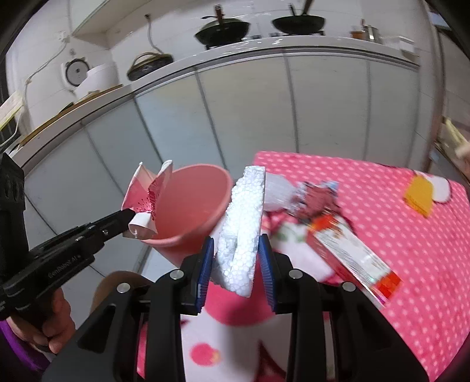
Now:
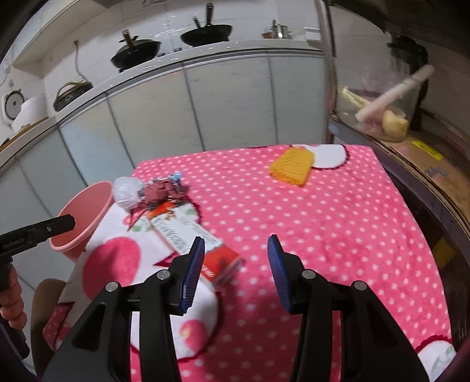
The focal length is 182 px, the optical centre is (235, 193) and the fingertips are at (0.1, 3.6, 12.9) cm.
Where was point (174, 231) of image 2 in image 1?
[348, 254]
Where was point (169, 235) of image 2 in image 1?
[343, 257]
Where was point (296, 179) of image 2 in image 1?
[423, 209]
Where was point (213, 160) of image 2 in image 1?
[350, 170]
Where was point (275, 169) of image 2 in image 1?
[408, 196]
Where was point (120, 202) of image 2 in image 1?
[264, 203]
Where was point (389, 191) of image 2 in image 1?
out of view
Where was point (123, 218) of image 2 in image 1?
[260, 221]
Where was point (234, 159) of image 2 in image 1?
[370, 175]
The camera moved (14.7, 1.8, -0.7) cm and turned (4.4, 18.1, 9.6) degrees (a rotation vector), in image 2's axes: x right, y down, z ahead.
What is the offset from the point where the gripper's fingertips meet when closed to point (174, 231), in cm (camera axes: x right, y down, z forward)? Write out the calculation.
In image 1: (348, 254)
Lens distortion: too large to triangulate
Depth ≈ 19.7 cm
Right of the camera ≈ -7.0 cm
Down from the camera ≈ 4.4 cm
Offset = (right, down, depth) − fingertips = (-7.0, 4.4, 19.7) − (0.1, 3.6, 12.9) = (-7.1, 0.8, 6.8) cm
Between the fingers? no
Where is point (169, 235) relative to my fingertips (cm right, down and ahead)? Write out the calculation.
In image 1: (343, 257)
Lens distortion: too large to triangulate
Depth ≈ 19.4 cm
Right of the camera ≈ -7.6 cm
Down from the camera ≈ 4.8 cm
Offset = (right, down, depth) − fingertips = (-7.6, 4.8, 19.4) − (0.1, 3.6, 12.9) = (-7.7, 1.2, 6.5) cm
Between the fingers? no
